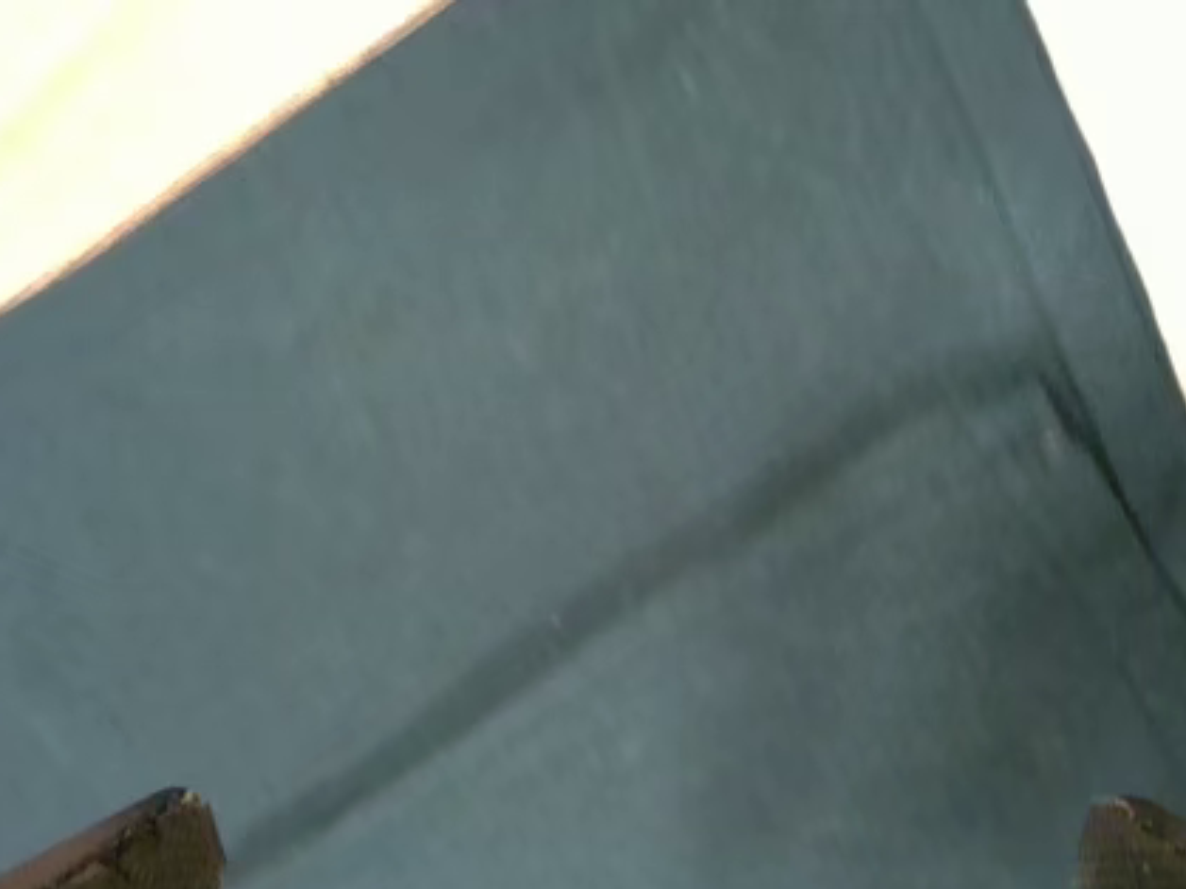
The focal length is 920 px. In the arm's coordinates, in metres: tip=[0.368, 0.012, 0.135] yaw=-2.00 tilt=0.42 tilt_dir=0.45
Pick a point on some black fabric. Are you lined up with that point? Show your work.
Black fabric: at (561, 508)
Going straight down, the gripper lands at: (838, 560)
Error right in the image ≈ -0.076 m
Error up in the image ≈ 0.008 m
Image right, in the arm's axes = (cos(yaw), sin(yaw)) = (cos(-2.00), sin(-2.00)) = (-0.416, -0.909)
Image up, in the arm's axes = (-sin(yaw), cos(yaw)) = (0.909, -0.416)
Move = error right × image right + error up × image up = -0.076 × (-0.416, -0.909) + 0.008 × (0.909, -0.416) = (0.039, 0.066) m
Target = tip + move = (0.368, 0.012) + (0.039, 0.066) = (0.407, 0.078) m
Distance to move = √(0.039² + 0.066²) = 0.077 m
Lined up (within 0.02 m)? 0.077 ≥ 0.02, so no
